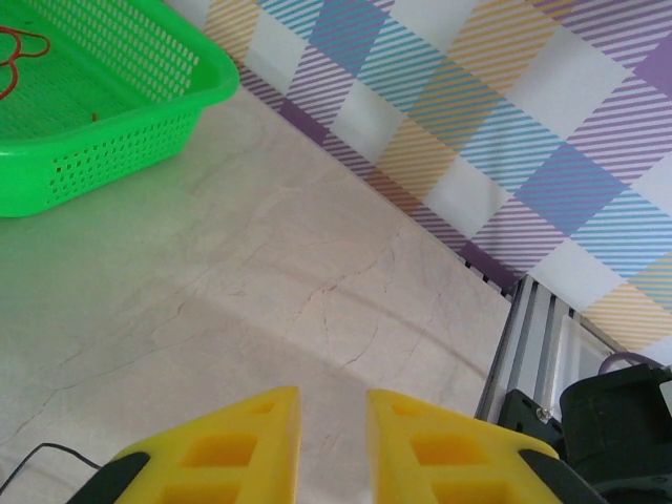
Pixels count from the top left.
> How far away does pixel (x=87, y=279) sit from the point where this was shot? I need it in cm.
Its depth is about 28.6 cm.
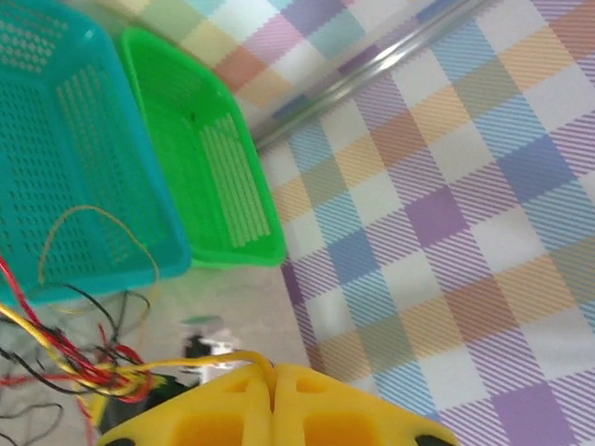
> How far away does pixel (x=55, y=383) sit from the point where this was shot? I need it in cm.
Its depth is about 41.0 cm.
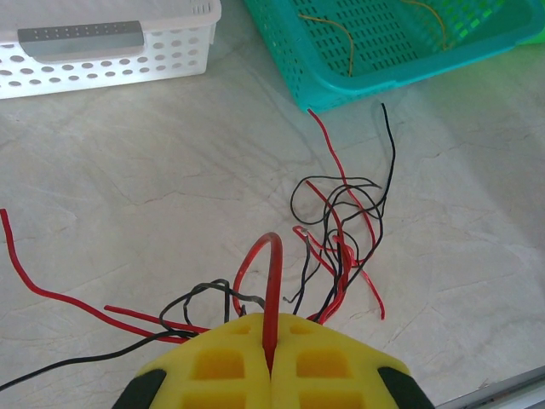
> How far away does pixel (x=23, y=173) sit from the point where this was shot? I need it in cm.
Its depth is about 27.6 cm.
